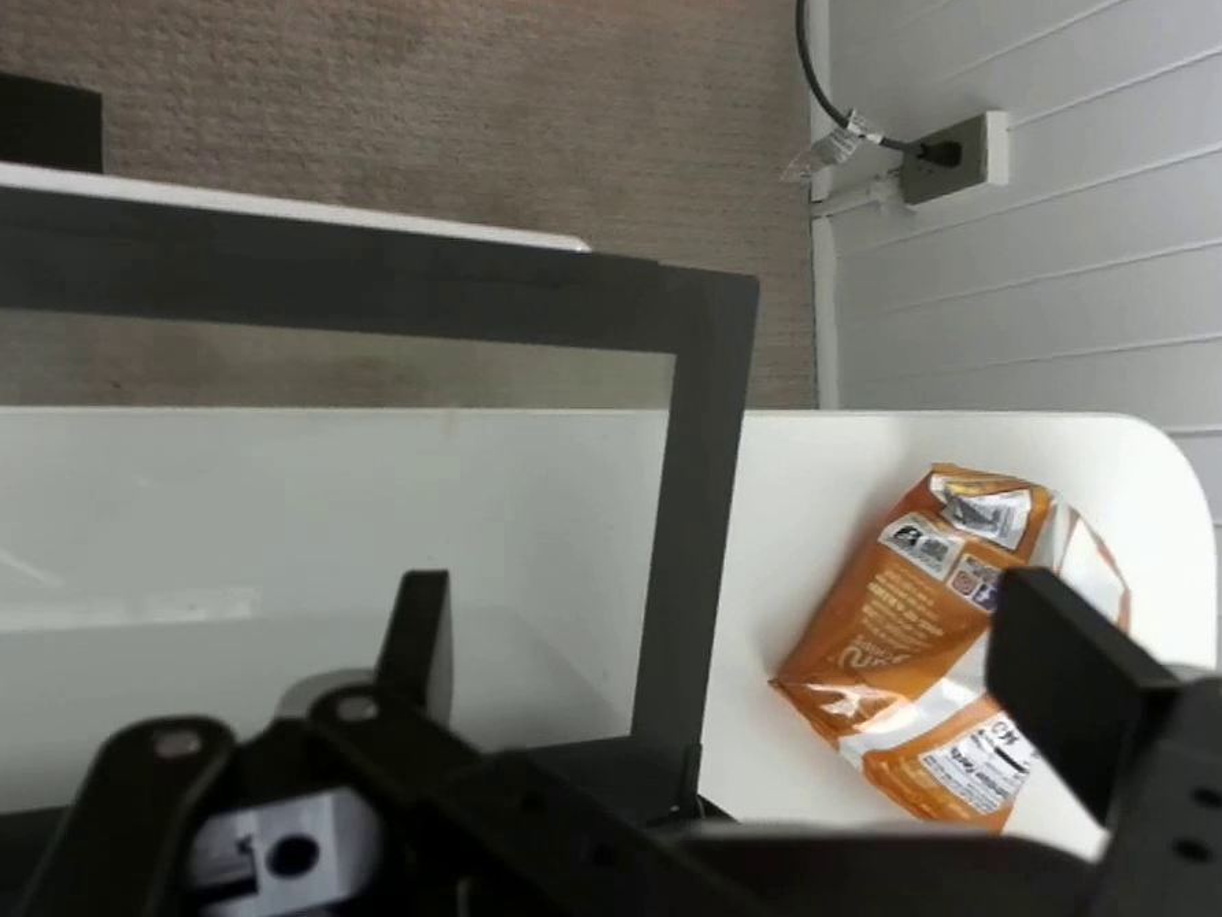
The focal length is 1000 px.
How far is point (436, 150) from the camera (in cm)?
113.1
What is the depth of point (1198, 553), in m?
0.518
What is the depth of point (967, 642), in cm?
37.3
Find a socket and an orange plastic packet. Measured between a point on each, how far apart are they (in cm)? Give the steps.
Socket: at (937, 182), depth ≈ 116.3 cm
Orange plastic packet: at (882, 669), depth ≈ 37.1 cm
Gap in the image plane ≈ 54.4 cm
Depth gap = 116.3 - 37.1 = 79.2 cm
Straight-line distance = √(gap in the image plane² + depth gap²) = √(54.4² + 79.2²) = 96.1 cm
